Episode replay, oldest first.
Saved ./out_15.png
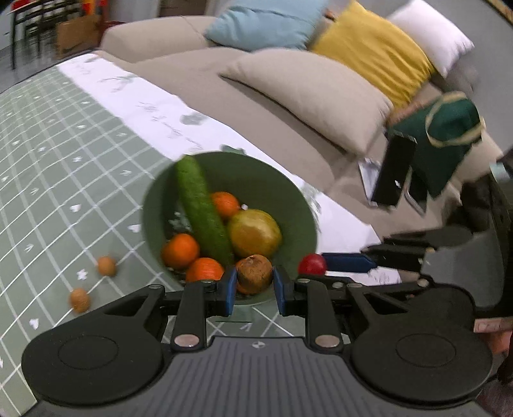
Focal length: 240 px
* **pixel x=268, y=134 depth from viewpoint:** 20 in.
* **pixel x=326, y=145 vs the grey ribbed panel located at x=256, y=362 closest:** The grey ribbed panel located at x=256, y=362.
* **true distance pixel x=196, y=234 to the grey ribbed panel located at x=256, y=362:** 9 in.
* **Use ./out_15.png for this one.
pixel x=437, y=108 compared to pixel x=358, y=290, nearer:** Pixel x=358, y=290.
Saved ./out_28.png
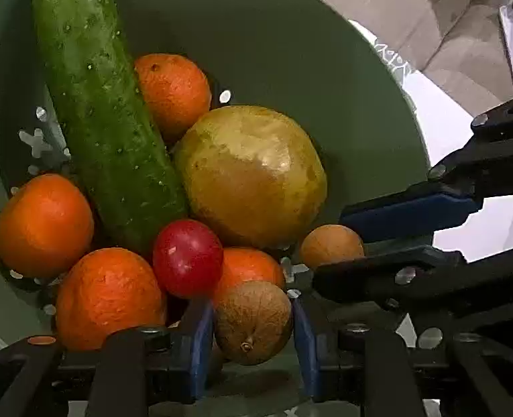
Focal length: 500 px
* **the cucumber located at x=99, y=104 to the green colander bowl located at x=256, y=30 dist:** 4 in.
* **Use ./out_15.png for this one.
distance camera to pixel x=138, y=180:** 13 in.
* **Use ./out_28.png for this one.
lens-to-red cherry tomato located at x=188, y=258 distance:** 7 in.
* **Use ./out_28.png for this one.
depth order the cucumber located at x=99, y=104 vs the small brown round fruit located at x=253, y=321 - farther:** The cucumber.
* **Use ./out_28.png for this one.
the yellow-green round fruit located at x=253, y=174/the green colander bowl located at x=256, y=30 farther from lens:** The green colander bowl.
